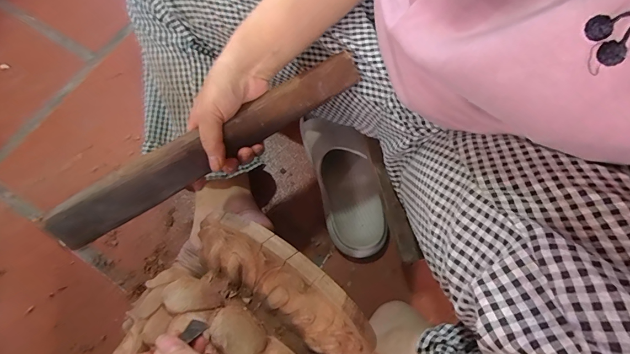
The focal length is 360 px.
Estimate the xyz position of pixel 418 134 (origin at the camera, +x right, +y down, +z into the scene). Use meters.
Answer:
(0.101, -0.042, 0.349)

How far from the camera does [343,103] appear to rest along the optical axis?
0.428 metres

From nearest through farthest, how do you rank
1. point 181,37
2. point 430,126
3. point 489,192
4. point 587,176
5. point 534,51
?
point 534,51, point 587,176, point 489,192, point 430,126, point 181,37

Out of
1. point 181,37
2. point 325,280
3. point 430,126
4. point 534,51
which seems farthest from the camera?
point 181,37

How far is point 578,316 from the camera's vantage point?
0.495 ft

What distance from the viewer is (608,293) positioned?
147 millimetres

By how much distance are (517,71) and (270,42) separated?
24.5 cm

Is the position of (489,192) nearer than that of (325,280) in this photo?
Yes

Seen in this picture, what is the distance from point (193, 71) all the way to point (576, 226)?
44.6 centimetres

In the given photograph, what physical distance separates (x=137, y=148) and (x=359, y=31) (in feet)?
1.308

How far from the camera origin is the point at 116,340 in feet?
1.556

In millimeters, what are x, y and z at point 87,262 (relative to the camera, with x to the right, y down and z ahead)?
(-324, 121, 507)

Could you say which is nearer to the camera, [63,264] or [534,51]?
[534,51]

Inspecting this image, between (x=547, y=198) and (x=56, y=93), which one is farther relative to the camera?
(x=56, y=93)

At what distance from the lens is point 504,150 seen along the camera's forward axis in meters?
0.263

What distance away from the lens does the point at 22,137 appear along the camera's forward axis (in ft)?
1.880

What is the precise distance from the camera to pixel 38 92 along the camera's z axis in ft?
2.011

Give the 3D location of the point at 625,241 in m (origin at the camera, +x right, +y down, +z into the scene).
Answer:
(0.148, 0.031, 0.170)

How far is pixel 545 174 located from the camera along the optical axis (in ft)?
0.733

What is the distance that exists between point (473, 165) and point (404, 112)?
4.48 inches

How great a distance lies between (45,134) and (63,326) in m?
0.297

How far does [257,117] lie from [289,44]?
80 millimetres

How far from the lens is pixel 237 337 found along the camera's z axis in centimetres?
26.5
